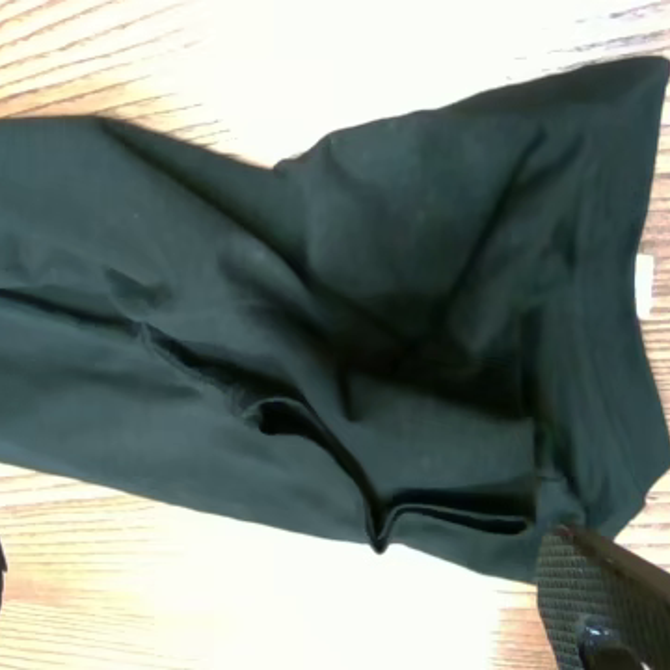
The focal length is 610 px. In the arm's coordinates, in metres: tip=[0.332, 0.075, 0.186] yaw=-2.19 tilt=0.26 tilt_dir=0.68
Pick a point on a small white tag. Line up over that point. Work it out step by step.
Small white tag: pixel (643, 268)
Where the gripper would land: (376, 266)
Offset right in the picture ~ 0.107 m
Offset up in the picture ~ 0.005 m
Picture right, in the arm's axes = (cos(yaw), sin(yaw)) = (cos(-2.19), sin(-2.19)) = (-0.580, -0.814)
Picture up, in the arm's axes = (-sin(yaw), cos(yaw)) = (0.814, -0.580)
Move = offset right * picture right + offset up * picture up = 0.107 * (-0.580, -0.814) + 0.005 * (0.814, -0.580) = (-0.058, -0.090) m
Goal = tip + move = (0.332, 0.075) + (-0.058, -0.090) = (0.274, -0.015) m
Distance to move = sqrt((-0.058)**2 + (-0.090)**2) = 0.107 m
Lined up before the move (within 0.02 m)? 0.107 >= 0.02, so no
